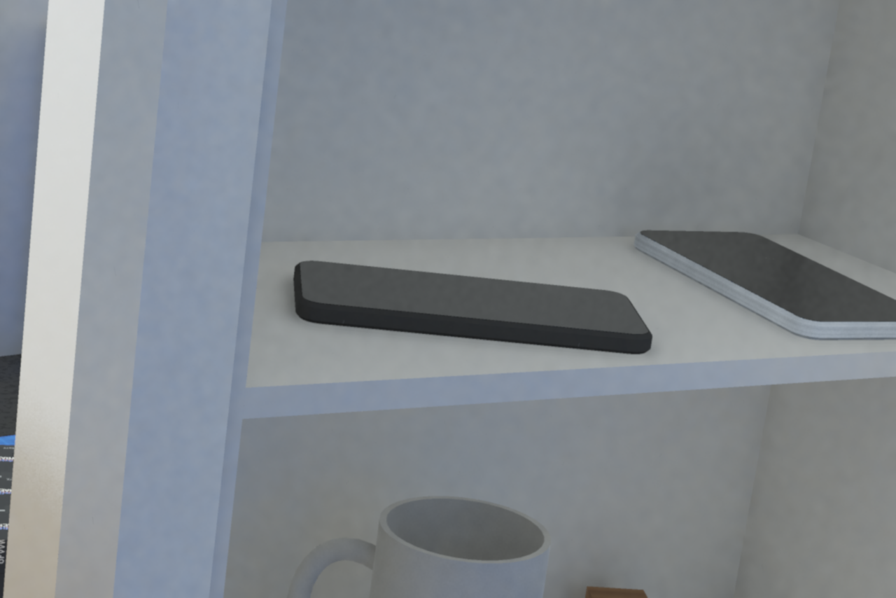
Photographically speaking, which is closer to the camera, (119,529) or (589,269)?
(119,529)

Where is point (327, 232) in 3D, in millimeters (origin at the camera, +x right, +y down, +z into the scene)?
(-54, -30, 910)

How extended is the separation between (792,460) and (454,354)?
0.356 meters

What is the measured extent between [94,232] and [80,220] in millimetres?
333

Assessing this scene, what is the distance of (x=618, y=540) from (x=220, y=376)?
0.444m

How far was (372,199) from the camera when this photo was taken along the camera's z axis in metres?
0.917

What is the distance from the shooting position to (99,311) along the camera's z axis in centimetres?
46.8

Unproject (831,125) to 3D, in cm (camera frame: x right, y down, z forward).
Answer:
(19.6, -8.9, 103.3)

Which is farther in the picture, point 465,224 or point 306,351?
point 465,224

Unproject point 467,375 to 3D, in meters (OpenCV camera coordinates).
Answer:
(0.007, 0.028, 0.741)

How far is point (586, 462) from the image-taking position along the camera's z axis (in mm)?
1027

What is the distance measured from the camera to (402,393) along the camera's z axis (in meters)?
0.729

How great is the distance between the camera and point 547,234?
3.193ft

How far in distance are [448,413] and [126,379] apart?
1.669 ft

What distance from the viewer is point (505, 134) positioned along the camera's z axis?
37.15 inches

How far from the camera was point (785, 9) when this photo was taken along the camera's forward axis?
3.308ft

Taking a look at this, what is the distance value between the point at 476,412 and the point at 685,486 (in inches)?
5.80

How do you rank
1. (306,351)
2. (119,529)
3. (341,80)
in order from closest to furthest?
(119,529) < (306,351) < (341,80)

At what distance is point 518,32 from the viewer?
3.055 feet

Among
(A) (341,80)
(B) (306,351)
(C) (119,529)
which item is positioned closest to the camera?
(C) (119,529)

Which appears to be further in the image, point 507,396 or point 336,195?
point 336,195

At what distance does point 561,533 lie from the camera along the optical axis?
3.389ft

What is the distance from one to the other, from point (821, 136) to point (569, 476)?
8.57 inches
